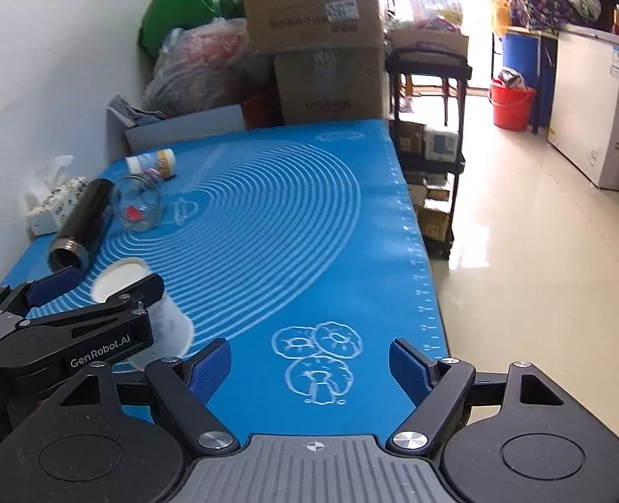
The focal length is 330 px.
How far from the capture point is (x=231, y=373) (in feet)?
0.773

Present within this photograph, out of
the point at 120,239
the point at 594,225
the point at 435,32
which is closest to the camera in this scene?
the point at 120,239

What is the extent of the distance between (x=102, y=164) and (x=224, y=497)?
886 mm

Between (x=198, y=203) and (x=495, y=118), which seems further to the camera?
(x=495, y=118)

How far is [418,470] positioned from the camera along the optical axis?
4.5 centimetres

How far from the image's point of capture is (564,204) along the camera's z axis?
1116mm

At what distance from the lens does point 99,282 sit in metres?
0.222

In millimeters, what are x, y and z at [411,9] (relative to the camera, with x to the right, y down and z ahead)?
(246, -602, 623)

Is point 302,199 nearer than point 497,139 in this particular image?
Yes

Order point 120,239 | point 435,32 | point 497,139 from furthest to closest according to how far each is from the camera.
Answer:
point 497,139, point 435,32, point 120,239

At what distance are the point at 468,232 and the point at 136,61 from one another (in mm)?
1213

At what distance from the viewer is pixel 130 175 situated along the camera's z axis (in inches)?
15.28

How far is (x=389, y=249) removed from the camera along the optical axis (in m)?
0.326

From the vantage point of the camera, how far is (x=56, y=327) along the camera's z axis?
0.421 feet

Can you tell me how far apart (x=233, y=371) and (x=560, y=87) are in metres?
2.273

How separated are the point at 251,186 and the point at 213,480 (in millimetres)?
462

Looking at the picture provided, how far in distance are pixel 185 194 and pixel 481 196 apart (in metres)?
1.162

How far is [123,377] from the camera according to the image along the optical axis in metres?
0.082

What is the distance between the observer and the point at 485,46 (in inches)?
82.53

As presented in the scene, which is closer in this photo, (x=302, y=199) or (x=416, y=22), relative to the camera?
(x=302, y=199)

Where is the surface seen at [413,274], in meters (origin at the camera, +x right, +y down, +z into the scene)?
(0.096, 0.021, 0.294)

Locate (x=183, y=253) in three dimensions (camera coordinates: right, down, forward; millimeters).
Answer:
(-148, 2, 369)

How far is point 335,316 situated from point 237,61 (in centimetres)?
70.5
